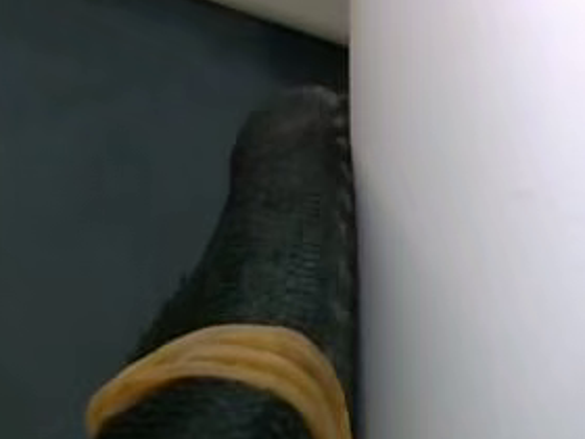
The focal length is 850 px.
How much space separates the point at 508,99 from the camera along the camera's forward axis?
75 millimetres

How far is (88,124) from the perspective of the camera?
18.3cm

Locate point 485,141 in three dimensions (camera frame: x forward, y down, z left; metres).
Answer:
(0.074, -0.007, -0.017)

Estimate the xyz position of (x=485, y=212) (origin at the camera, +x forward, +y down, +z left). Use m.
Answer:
(0.073, -0.001, -0.017)

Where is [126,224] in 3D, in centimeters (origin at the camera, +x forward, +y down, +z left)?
(17.1, 0.0, 3.1)

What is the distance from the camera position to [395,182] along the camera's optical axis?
0.079m

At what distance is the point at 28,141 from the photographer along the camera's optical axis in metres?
0.180

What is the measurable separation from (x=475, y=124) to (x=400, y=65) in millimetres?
11

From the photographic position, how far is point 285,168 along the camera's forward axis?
8.0 cm

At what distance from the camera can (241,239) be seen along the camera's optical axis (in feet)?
0.233

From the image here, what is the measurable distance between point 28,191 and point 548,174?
125 millimetres

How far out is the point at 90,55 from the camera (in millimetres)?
194

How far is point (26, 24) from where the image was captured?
0.198 m

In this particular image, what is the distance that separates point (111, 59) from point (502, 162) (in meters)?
0.137

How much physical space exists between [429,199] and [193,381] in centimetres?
2.7

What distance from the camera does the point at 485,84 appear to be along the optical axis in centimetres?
7.6

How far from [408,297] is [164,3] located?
148 mm

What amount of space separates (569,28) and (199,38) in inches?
5.25
